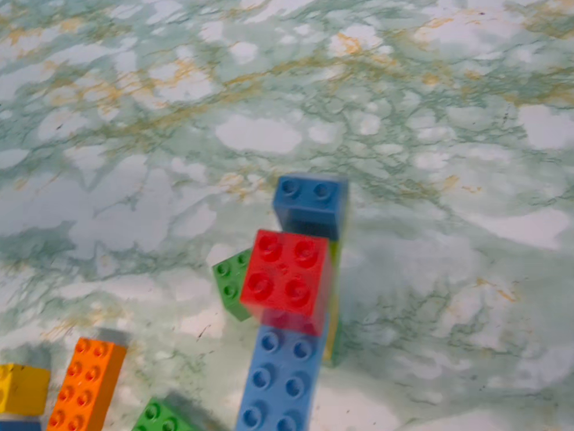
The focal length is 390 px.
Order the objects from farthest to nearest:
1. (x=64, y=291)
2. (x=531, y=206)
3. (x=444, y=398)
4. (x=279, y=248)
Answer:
(x=64, y=291) > (x=531, y=206) > (x=444, y=398) > (x=279, y=248)

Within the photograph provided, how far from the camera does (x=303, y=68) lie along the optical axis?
1.304 feet

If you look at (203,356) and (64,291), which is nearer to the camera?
(203,356)

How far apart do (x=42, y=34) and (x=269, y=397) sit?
0.540 meters

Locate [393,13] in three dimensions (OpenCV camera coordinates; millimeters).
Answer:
(105, -186, 411)

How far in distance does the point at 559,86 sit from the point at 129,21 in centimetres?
45.5

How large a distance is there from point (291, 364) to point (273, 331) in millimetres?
16

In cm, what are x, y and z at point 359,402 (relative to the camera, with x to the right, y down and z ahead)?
(4.8, 11.6, 25.3)

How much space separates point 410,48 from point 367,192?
15.2 cm

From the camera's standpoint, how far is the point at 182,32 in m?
0.454

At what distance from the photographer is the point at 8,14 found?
540 millimetres

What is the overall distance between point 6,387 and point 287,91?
326mm

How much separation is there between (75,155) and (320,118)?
0.252 meters

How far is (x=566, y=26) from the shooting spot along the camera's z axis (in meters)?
0.369

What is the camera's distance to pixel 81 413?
0.257 m

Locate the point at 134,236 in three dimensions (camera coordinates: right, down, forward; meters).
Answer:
(-0.136, 0.018, 0.340)

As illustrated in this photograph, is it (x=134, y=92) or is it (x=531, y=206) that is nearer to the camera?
(x=531, y=206)

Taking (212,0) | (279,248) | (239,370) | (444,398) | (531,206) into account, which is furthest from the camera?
(212,0)

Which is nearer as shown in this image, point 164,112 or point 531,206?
point 531,206

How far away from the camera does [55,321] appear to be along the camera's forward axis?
314mm

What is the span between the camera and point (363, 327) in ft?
0.900

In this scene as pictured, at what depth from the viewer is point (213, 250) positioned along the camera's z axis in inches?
12.65

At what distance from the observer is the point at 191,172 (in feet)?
1.186
